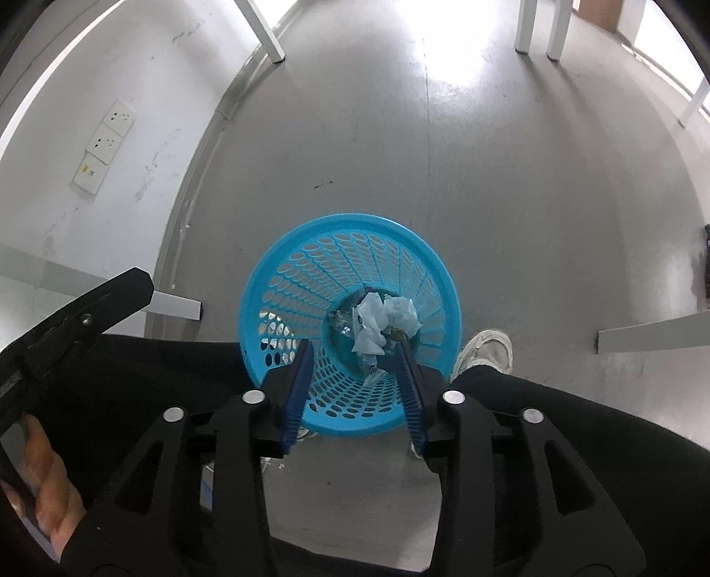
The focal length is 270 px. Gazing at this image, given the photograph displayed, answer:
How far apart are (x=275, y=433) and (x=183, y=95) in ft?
3.123

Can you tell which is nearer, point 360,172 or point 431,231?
point 431,231

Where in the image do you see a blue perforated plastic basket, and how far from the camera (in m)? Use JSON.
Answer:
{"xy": [306, 275], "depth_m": 0.407}

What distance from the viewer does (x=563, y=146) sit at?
50.4cm

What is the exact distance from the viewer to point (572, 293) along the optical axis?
0.438 meters

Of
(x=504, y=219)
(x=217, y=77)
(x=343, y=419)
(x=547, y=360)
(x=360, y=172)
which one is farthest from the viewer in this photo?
(x=217, y=77)

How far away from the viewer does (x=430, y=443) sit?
0.065m

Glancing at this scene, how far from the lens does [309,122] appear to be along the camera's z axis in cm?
69.6

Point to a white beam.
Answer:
(652, 331)

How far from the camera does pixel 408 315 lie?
46.0cm

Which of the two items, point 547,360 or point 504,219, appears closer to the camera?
point 547,360

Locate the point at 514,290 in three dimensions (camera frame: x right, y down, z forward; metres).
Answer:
(0.323, 0.016, 0.475)

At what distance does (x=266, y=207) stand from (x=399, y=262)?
0.430 metres

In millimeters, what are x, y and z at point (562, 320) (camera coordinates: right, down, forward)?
(433, 80, 433)

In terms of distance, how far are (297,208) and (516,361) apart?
0.586 m

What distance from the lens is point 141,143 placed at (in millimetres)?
493

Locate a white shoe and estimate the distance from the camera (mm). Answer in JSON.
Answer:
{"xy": [486, 350], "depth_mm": 415}

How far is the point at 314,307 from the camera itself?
1.575 feet

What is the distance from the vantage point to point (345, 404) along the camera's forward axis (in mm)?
339

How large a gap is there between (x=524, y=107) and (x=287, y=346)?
86.9 cm
